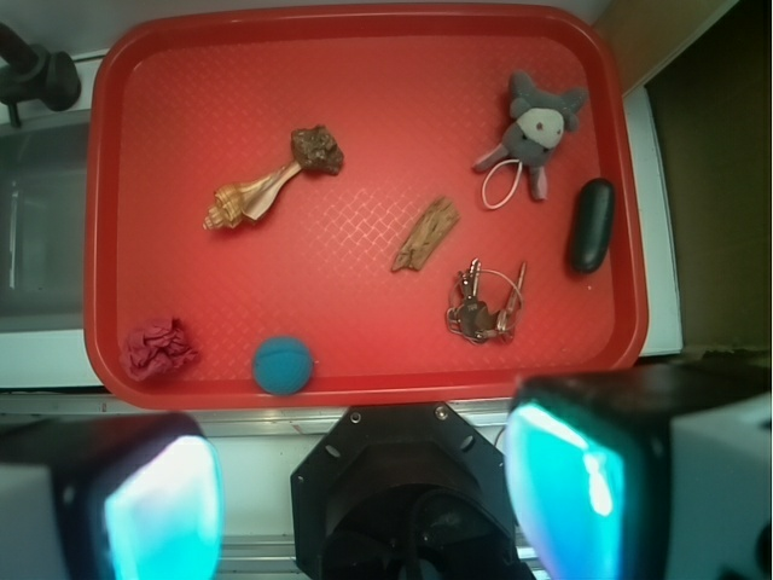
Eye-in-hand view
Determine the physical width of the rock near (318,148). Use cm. Around 3.5 centimetres, I'd say.
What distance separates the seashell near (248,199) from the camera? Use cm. Around 27.8 centimetres.
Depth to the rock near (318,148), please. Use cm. Approximately 27.7 centimetres.
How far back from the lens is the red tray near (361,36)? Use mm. About 304 millimetres from the camera.
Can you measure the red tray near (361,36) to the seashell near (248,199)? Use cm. About 16.0 centimetres, straight-line.
